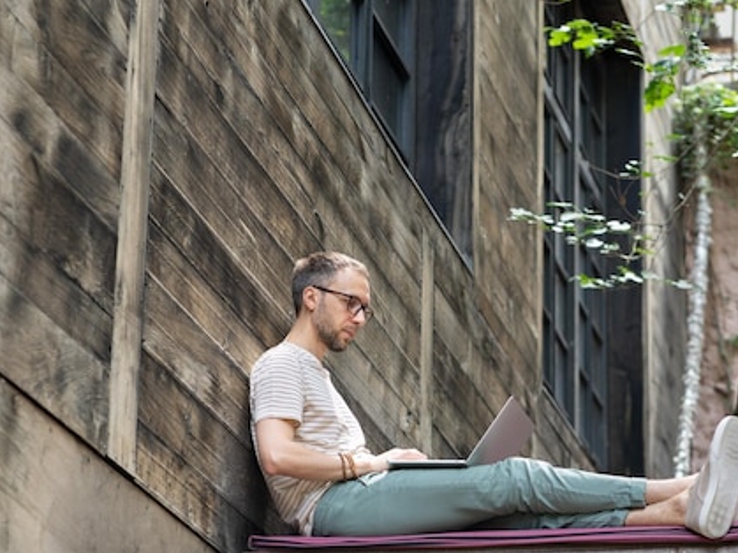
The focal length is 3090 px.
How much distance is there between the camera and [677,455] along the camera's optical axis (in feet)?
78.9

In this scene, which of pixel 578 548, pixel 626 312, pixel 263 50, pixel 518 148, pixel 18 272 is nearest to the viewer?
pixel 18 272

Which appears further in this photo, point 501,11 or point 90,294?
point 501,11

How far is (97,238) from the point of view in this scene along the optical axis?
8455 millimetres

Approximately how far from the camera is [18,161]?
7780 millimetres

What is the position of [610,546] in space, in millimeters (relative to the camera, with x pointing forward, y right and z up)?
(9101, 710, -795)

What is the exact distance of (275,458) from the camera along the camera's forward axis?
31.3ft

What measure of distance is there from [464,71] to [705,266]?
10567 millimetres

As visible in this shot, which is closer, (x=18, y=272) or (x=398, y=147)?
(x=18, y=272)

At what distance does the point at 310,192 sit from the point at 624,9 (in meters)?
11.0

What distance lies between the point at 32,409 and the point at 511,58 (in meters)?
9.62

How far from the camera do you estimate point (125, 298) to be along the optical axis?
341 inches

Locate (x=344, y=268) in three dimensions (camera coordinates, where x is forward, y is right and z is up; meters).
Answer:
(10.25, -0.08, 0.03)

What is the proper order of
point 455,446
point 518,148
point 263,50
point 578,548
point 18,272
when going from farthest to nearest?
point 518,148 > point 455,446 > point 263,50 > point 578,548 > point 18,272

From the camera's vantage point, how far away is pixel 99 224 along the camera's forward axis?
849 cm

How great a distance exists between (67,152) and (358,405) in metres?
3.76

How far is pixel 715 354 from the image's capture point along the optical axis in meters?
26.0

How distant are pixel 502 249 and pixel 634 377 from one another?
6659 mm

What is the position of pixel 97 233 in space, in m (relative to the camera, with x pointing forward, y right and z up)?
(8.46, -0.74, 0.12)

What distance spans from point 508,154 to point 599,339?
5.98 metres

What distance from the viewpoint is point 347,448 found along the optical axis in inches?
396

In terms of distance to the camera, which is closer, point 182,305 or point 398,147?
point 182,305

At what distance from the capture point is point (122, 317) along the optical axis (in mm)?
8608
